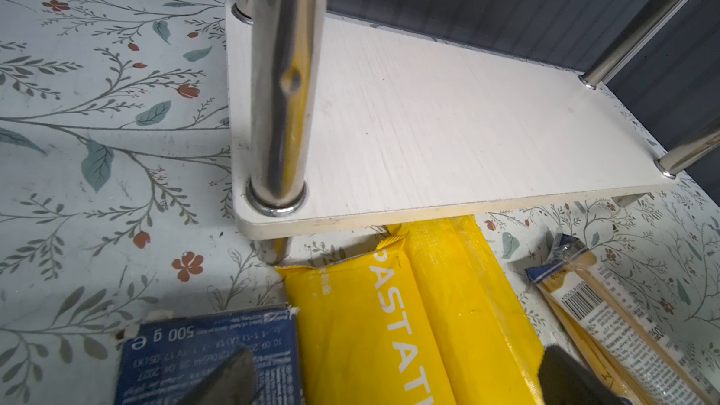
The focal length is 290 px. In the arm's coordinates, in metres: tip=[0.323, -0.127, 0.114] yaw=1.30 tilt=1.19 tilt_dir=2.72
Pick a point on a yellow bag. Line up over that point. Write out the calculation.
Yellow bag: pixel (364, 341)
Spot straight below the gripper: (347, 394)
Gap right in the image ≈ 0.007 m
Gap up in the image ≈ 0.023 m
Image right, in the arm's axes = (cos(yaw), sin(yaw)) = (cos(1.30), sin(1.30)) = (0.267, 0.964)
Image up, in the arm's axes = (-sin(yaw), cos(yaw)) = (-0.964, 0.267)
Move = gap right · image right + gap up · image up = 0.007 · (0.267, 0.964) + 0.023 · (-0.964, 0.267) = (-0.020, 0.013) m
Target = tip + move = (0.323, -0.127) + (-0.020, 0.013) = (0.303, -0.114) m
Length of the move = √((-0.020)² + 0.013²) = 0.024 m
Already lined up (within 0.02 m)? 0.024 ≥ 0.02, so no
